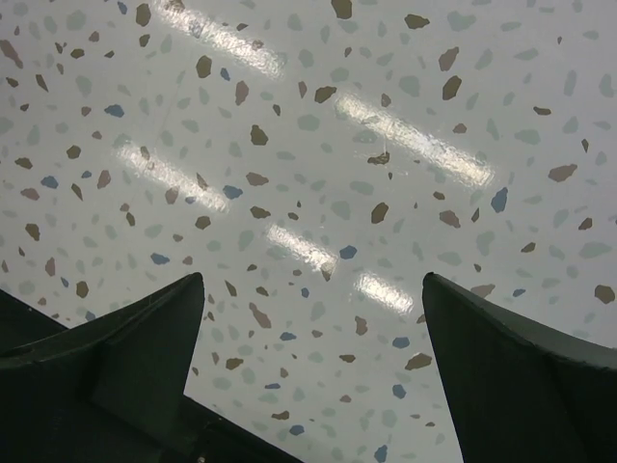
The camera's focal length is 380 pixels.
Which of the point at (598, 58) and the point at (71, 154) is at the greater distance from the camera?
the point at (71, 154)
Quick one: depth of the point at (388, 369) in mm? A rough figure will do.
approx. 365 mm
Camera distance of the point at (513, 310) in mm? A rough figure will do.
approx. 338 mm
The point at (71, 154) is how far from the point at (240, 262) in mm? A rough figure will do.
approx. 196 mm
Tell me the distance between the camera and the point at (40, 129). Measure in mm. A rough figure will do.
approx. 366 mm
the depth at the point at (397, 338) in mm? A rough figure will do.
approx. 357 mm
